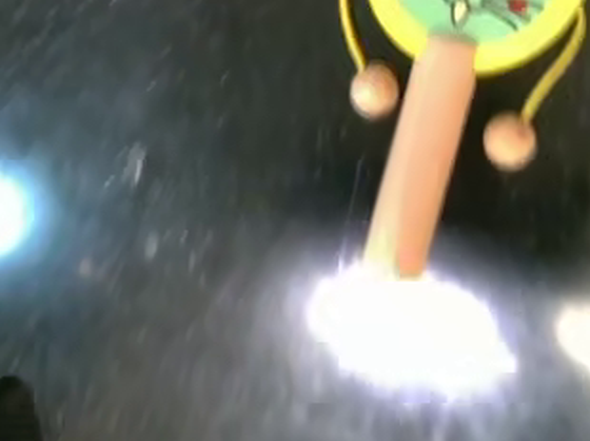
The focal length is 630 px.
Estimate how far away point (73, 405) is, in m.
0.181
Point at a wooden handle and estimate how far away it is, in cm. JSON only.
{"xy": [429, 122], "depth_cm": 13.5}
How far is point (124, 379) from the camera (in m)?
0.176
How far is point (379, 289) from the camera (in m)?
0.151
